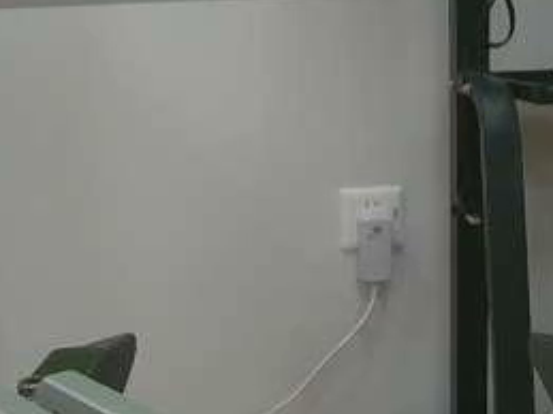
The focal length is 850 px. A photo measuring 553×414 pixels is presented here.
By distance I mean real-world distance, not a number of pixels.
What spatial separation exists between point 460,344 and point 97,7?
62.4 cm

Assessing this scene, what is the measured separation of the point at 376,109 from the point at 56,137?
0.420 m

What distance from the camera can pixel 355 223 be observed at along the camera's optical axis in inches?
44.60

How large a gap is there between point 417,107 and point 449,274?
23.7 cm

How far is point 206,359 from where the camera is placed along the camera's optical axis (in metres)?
1.171

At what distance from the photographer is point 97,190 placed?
110.9 cm

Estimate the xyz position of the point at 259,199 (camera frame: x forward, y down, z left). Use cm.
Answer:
(112.8, -1.1, 2.2)

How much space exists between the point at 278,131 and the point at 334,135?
74mm

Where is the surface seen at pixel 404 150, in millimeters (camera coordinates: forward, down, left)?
(1128, -77, -172)

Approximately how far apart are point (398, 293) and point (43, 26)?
589 mm

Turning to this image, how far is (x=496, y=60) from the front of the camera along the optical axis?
1.119 m

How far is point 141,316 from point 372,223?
33.4cm

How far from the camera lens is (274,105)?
1.102 metres

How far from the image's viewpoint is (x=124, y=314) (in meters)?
1.147

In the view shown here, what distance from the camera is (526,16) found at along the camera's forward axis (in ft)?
3.624

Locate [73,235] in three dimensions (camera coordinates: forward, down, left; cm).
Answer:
(112.0, 3.7, 26.7)

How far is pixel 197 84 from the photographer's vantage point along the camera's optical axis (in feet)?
3.569

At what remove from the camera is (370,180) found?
1133 millimetres
